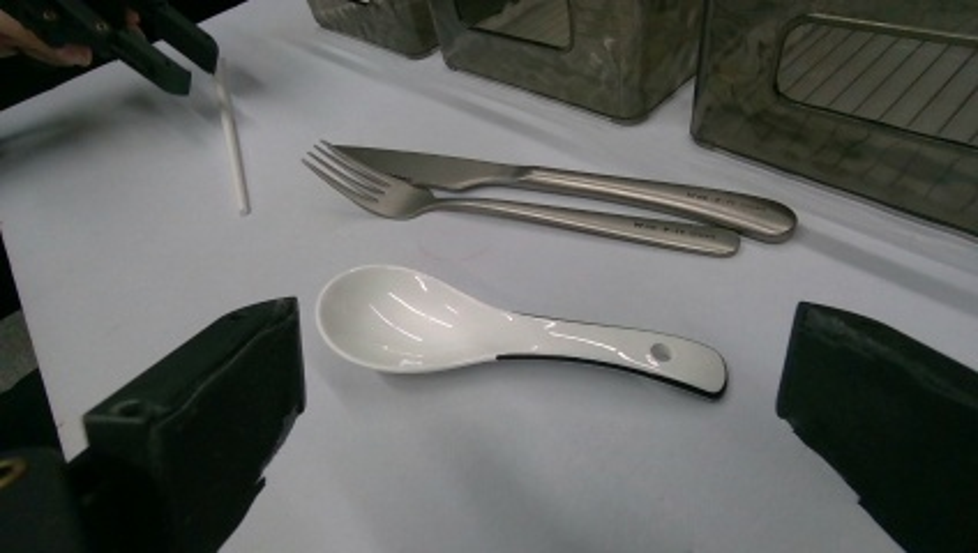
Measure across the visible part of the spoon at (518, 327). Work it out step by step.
True span ≈ 12.4 cm
Edge pixels: (316, 313), (691, 340)
Apparent span = √((691 - 316)² + (340 - 313)²) = 376 px
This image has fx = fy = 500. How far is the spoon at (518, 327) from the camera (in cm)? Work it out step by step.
Distance = focal length · true span / apparent span = 500 · 12.4 / 376 = 16.5 cm
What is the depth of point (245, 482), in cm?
7.0
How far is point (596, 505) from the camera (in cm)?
13.4
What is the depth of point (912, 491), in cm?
6.4
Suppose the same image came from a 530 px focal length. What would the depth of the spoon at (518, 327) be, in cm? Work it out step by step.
Distance = focal length · true span / apparent span = 530 · 12.4 / 376 = 17.5 cm
